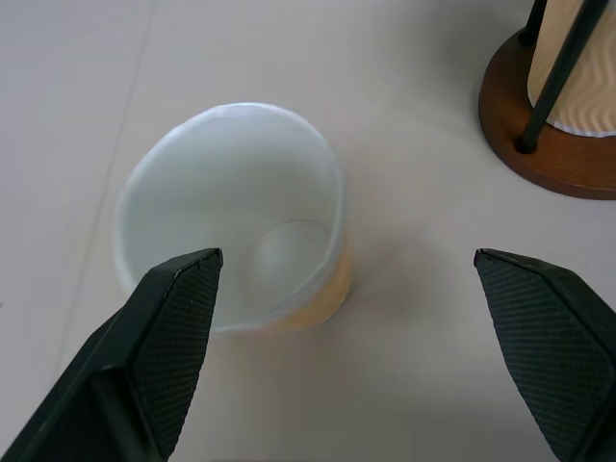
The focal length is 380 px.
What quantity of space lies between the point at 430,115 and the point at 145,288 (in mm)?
174

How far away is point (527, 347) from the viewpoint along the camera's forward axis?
0.261ft

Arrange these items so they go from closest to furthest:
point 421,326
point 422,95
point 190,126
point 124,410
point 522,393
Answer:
point 124,410, point 522,393, point 190,126, point 421,326, point 422,95

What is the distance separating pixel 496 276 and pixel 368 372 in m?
0.083

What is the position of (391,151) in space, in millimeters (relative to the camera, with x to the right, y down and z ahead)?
(43, -42, 197)

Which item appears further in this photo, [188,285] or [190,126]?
[190,126]

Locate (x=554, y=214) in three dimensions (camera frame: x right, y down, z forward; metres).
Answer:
(0.110, -0.009, 0.169)

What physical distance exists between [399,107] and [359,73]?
0.034 meters

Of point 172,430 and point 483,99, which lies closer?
point 172,430

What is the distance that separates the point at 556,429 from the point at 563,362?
0.045 feet

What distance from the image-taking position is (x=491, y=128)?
0.184m

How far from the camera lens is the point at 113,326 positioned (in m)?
0.063

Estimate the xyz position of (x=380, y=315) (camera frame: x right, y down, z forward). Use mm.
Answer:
(31, 36, 166)

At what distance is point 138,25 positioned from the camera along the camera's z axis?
0.934 feet

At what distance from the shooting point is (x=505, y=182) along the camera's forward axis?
0.178 metres

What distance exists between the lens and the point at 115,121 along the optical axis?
25.8 centimetres

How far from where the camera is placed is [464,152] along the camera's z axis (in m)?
0.188

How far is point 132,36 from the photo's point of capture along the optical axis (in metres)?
0.282

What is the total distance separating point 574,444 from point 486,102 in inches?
6.55

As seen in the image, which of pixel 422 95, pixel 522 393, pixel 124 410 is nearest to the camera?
pixel 124 410

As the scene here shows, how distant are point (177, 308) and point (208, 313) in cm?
2.1

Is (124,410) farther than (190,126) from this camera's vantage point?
No

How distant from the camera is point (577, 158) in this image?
0.168 metres
